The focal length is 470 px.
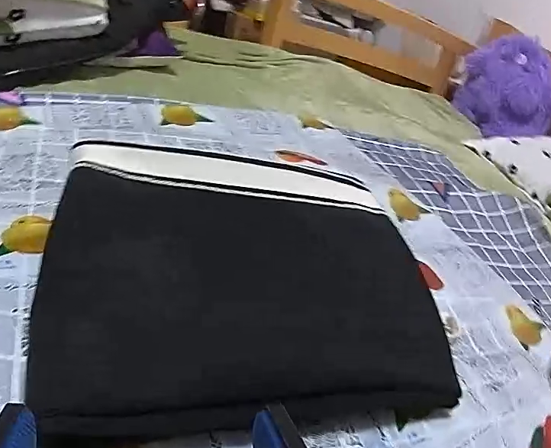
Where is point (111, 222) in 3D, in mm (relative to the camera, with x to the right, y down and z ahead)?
(-125, -2, 346)

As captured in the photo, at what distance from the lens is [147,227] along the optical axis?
35.4 cm

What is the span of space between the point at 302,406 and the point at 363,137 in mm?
674

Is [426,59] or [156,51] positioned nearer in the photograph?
[156,51]

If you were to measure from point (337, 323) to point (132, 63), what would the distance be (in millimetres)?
683

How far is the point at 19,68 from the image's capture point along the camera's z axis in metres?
0.619

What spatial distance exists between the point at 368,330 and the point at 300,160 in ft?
1.132

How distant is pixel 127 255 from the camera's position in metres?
0.325

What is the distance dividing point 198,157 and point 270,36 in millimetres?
956

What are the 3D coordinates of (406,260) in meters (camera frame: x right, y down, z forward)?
(0.126, 0.031, 0.438)

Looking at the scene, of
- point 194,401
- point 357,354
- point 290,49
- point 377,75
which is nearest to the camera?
point 194,401

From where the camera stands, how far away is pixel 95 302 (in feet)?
0.916

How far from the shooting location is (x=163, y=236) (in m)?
0.351

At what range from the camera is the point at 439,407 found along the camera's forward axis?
34.6 cm

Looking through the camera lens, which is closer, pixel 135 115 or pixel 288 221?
pixel 288 221

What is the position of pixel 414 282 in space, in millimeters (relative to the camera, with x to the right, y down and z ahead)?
(130, 49, 419)

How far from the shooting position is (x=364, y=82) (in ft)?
4.304

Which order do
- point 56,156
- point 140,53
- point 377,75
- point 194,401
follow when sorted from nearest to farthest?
point 194,401, point 56,156, point 140,53, point 377,75

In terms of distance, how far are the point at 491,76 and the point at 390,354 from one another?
1.354 m

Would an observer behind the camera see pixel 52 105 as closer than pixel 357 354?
No

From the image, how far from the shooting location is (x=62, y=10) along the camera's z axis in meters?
0.643

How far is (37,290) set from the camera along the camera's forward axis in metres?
0.284

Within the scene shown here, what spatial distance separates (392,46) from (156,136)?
1.915m
